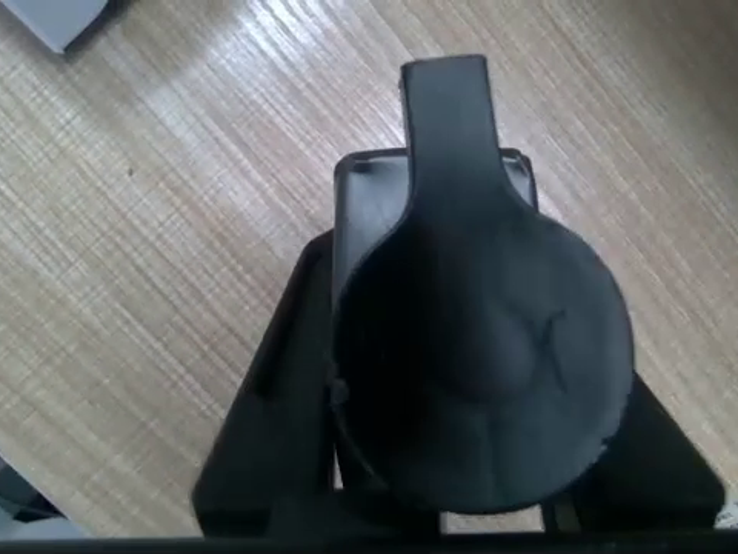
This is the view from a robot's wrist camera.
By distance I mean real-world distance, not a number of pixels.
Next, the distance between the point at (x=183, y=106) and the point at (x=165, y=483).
~13.6 cm
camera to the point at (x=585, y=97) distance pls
~19.2 cm
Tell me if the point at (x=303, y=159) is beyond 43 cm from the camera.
no
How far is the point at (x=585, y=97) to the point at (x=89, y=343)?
~20.5 cm
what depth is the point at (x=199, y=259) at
~18.1 cm
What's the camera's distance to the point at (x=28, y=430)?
~17.8 cm
